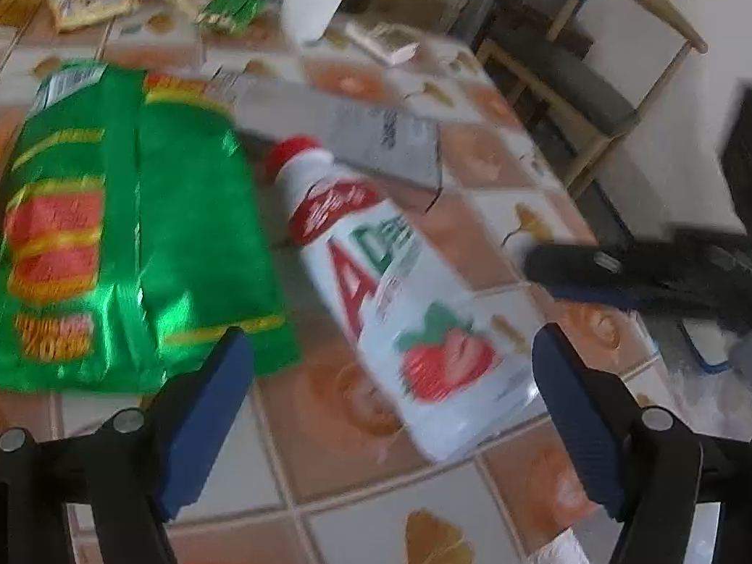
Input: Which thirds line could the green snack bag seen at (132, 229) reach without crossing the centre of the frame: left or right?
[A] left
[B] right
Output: A
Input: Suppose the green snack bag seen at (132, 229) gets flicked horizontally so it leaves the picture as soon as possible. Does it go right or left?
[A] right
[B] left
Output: B
